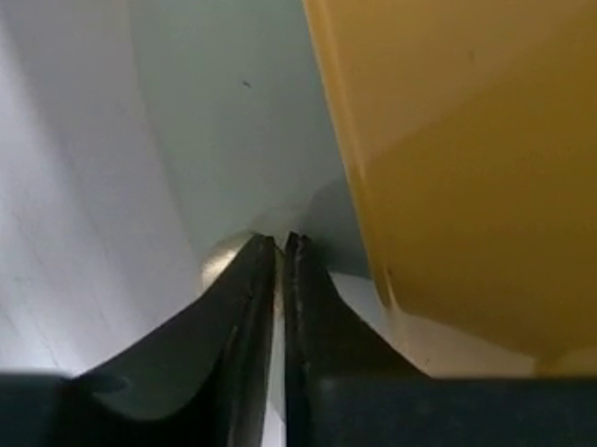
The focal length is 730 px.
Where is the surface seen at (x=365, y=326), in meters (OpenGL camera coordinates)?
(0.009, -0.013, -0.097)

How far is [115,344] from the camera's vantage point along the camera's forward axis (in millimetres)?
212

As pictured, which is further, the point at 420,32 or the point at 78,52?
the point at 78,52

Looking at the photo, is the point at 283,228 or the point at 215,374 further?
the point at 283,228

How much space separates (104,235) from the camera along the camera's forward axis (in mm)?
201

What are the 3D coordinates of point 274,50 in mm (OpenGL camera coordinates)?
(-4, 30, -125)

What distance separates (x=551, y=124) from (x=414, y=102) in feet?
0.06

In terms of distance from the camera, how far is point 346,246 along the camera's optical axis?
13.8 cm

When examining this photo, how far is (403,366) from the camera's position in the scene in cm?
8.5

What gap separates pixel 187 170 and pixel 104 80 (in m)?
0.04

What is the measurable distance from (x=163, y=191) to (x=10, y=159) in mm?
45

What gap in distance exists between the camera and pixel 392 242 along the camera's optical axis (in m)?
0.12

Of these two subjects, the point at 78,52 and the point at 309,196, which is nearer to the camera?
the point at 309,196

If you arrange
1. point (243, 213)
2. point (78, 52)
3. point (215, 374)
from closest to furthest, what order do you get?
1. point (215, 374)
2. point (243, 213)
3. point (78, 52)

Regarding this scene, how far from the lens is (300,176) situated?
0.452 ft

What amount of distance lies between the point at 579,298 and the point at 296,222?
0.200 feet

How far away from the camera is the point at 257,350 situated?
11.4cm

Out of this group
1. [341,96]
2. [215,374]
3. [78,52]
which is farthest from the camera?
[78,52]

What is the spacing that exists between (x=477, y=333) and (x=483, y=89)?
0.138 ft

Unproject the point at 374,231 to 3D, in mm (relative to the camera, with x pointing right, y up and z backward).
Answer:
(12, -1, -119)

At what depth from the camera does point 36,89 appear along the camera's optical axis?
178mm

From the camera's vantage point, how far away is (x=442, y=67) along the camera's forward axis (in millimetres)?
94

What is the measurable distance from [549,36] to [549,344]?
0.05 metres
